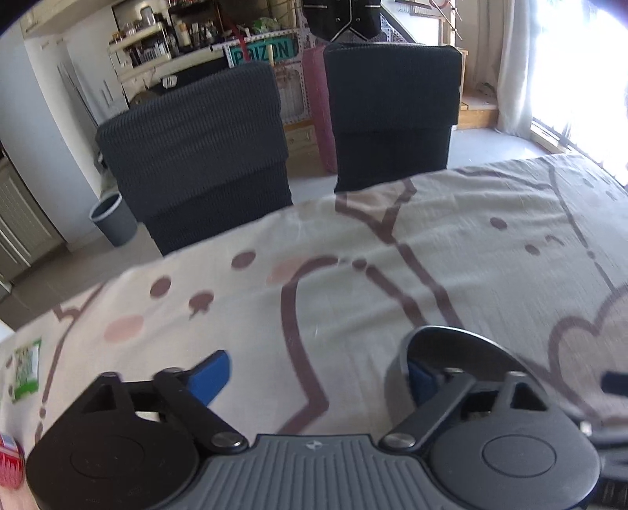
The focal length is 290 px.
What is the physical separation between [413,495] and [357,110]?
768mm

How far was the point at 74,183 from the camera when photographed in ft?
4.351

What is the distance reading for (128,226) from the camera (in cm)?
148.4

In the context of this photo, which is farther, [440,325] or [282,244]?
[282,244]

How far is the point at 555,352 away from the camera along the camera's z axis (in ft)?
0.547

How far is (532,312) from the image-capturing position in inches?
7.44

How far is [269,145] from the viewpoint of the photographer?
0.585 meters

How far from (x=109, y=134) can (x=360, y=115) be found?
0.582 m

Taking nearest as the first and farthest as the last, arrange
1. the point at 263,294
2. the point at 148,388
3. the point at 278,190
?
the point at 148,388, the point at 263,294, the point at 278,190

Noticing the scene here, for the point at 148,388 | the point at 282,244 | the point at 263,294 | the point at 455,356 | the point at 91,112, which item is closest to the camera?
the point at 148,388

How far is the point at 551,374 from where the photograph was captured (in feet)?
0.519

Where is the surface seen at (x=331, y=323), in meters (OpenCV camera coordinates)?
(0.013, 0.027, 0.207)

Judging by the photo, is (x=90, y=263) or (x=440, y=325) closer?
(x=440, y=325)

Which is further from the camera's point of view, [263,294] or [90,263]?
[90,263]

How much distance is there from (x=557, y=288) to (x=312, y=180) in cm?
148.8

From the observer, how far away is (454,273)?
0.724 feet

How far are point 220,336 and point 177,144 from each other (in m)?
0.472

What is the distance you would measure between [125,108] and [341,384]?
2.239 m

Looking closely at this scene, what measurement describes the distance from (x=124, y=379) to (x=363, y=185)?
79.0cm

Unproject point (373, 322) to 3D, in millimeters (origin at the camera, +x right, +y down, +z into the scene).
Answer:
(43, 26, 204)

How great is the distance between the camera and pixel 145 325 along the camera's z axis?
22.3cm

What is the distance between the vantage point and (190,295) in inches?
9.32

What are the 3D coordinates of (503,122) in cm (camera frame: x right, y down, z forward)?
(156.7, -134.3, 175.9)
